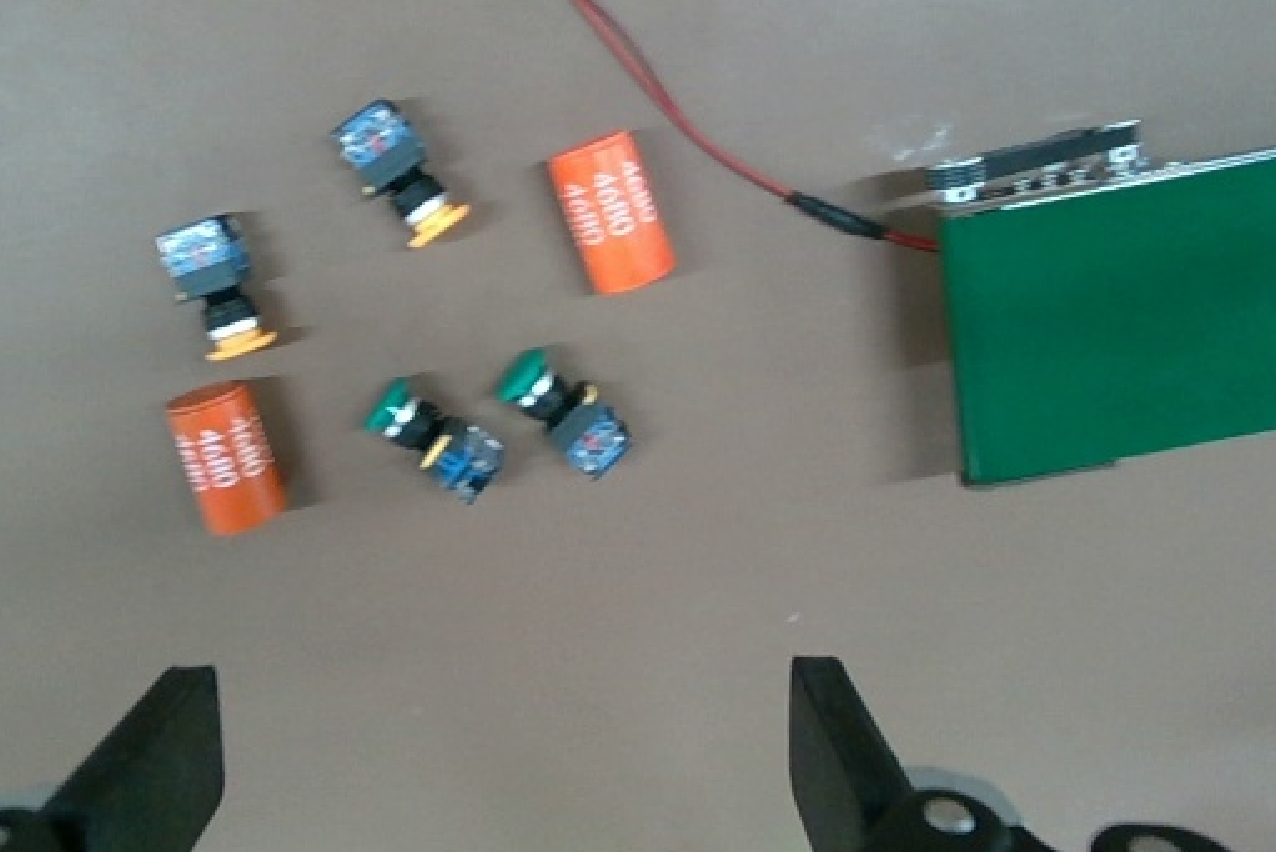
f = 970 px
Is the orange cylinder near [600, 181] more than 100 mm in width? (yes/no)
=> No
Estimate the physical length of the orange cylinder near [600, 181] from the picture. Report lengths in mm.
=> Around 81 mm long.
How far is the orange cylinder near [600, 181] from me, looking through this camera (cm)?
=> 51.2 cm.
